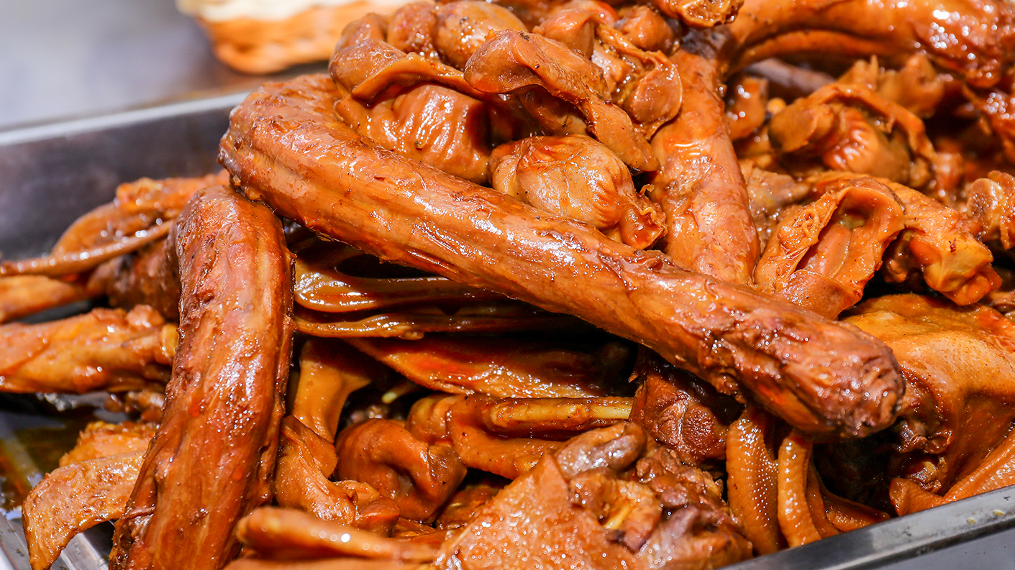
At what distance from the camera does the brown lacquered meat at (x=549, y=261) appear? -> Its depth is about 38.4 centimetres.
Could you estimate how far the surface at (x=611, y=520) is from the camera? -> It's roughly 38.1 centimetres from the lens.
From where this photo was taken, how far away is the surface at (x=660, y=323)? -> The camera is 37.5 centimetres from the surface at (x=660, y=323).
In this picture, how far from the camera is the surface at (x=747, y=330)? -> 36.7 centimetres.
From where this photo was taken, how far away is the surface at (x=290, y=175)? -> Estimated at 40.7 centimetres.
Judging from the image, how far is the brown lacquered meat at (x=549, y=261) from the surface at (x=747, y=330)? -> Straight line: 5.0 centimetres.
